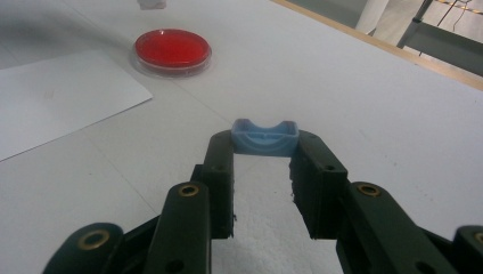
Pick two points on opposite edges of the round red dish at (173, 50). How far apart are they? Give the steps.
Physical size ≈ 7.3 cm
Edge pixels: (136, 50), (210, 50)
Apparent size = 210 - 136 = 74 px
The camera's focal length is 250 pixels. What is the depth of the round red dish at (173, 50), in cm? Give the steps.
Distance = focal length × physical size / apparent size = 250 × 7.3 / 74 = 24.7 cm
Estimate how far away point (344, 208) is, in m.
0.070
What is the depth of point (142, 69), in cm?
24.6
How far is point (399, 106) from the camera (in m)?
0.267
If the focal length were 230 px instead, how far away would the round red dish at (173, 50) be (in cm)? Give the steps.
Distance = focal length × physical size / apparent size = 230 × 7.3 / 74 = 22.7 cm
